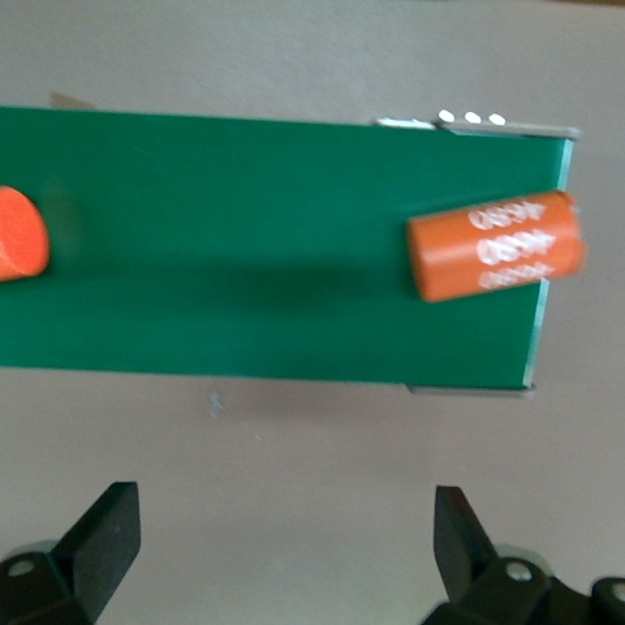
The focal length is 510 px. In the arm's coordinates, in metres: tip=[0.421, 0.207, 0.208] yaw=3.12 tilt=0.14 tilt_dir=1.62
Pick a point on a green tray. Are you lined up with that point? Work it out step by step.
Green tray: at (224, 246)
Where the gripper would land: (302, 355)
Gap right in the image ≈ -0.042 m
Gap up in the image ≈ 0.066 m
Image right, in the arm's axes = (cos(yaw), sin(yaw)) = (cos(3.12), sin(3.12)) = (-1.000, 0.022)
Image up, in the arm's axes = (-sin(yaw), cos(yaw)) = (-0.022, -1.000)
Move = gap right × image right + gap up × image up = -0.042 × (-1.000, 0.022) + 0.066 × (-0.022, -1.000) = (0.041, -0.067) m
New position = tip + move = (0.421, 0.207) + (0.041, -0.067) = (0.462, 0.140) m
Distance to move = √(0.041² + (-0.067)²) = 0.079 m
Lined up (within 0.02 m)? 0.079 ≥ 0.02, so no
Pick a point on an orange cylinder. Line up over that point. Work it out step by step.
Orange cylinder: at (517, 241)
Where the gripper would land: (302, 355)
Gap right in the image ≈ 0.116 m
Gap up in the image ≈ 0.070 m
Image right, in the arm's axes = (cos(yaw), sin(yaw)) = (cos(3.12), sin(3.12)) = (-1.000, 0.022)
Image up, in the arm's axes = (-sin(yaw), cos(yaw)) = (-0.022, -1.000)
Move = gap right × image right + gap up × image up = 0.116 × (-1.000, 0.022) + 0.070 × (-0.022, -1.000) = (-0.118, -0.067) m
New position = tip + move = (0.421, 0.207) + (-0.118, -0.067) = (0.303, 0.140) m
Distance to move = √((-0.118)² + (-0.067)²) = 0.136 m
Lined up before moving (within 0.02 m)? 0.136 ≥ 0.02, so no
